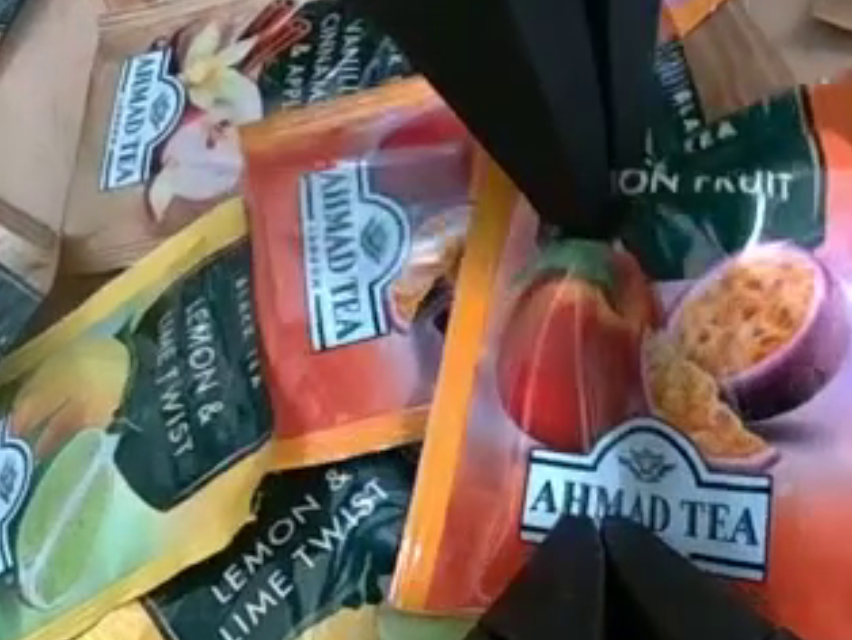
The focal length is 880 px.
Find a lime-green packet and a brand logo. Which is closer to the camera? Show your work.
Lime-green packet: at (109, 456), depth ≈ 13.9 cm
Brand logo: at (647, 481), depth ≈ 10.6 cm
Compare the depths: 10.6 < 13.9
Answer: brand logo
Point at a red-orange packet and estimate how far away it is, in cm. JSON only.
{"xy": [682, 381], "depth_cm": 10.7}
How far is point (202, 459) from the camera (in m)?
0.132
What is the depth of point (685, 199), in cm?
11.4
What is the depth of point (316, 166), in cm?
14.7
